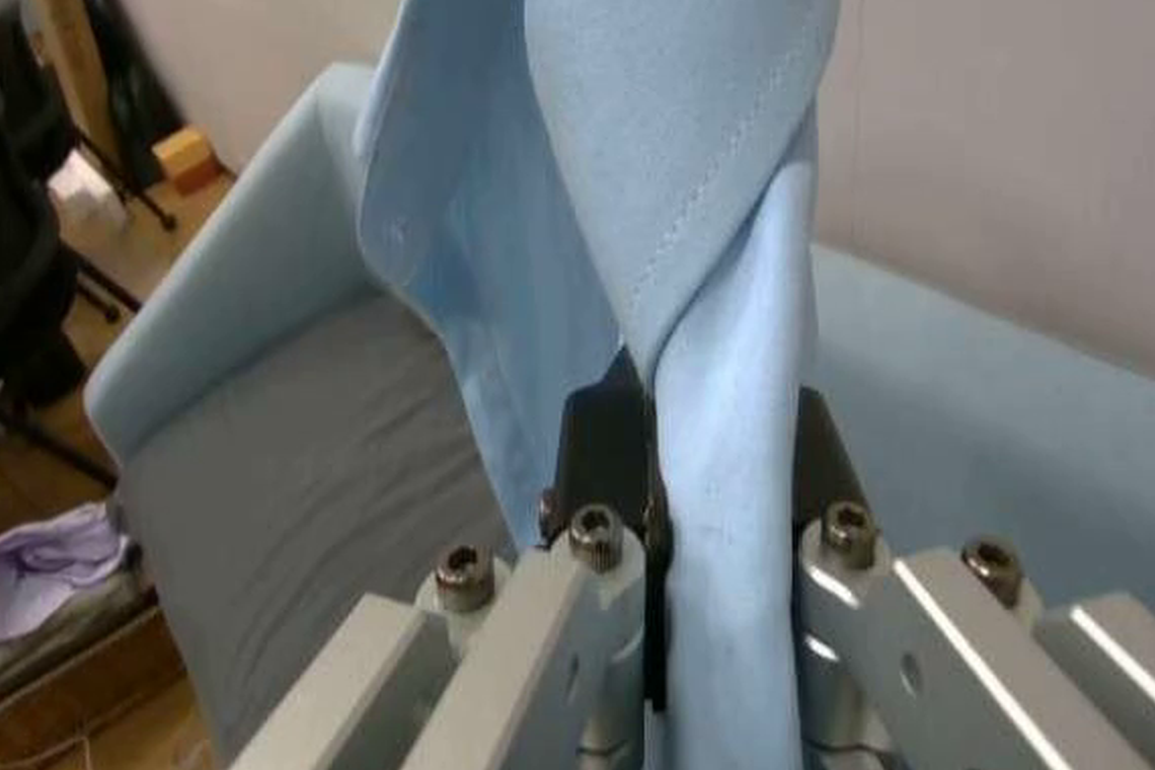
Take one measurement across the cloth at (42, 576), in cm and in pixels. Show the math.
Physical size: about 18.4 cm
Opposite edges: (12, 531), (61, 604)
Apparent size = sqrt((61 - 12)^2 + (604 - 531)^2) = 88 px
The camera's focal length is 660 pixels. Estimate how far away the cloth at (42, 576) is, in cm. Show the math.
Distance from the camera = focal length * physical size / apparent size = 660 * 18.4 / 88 = 138.0 cm
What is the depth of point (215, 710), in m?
0.890
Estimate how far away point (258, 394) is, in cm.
134.6
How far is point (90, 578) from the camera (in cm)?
142.3
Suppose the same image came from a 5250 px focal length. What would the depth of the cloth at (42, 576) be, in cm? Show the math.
Distance from the camera = focal length * physical size / apparent size = 5250 * 18.4 / 88 = 1097.7 cm
